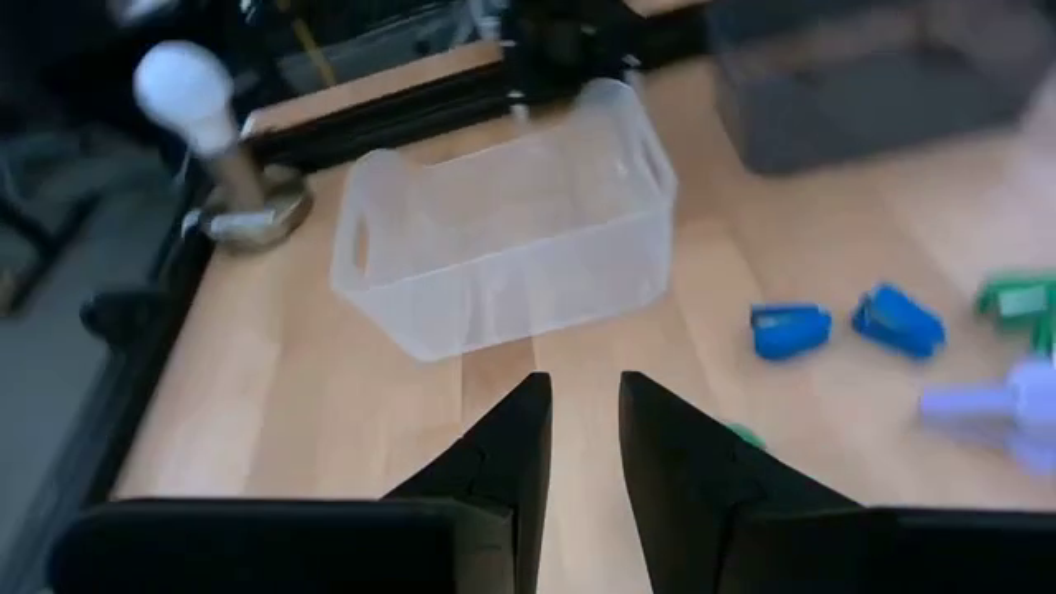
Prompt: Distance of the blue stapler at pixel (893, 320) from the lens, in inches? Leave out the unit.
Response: 10.3

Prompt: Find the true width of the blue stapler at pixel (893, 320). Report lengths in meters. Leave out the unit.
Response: 0.025

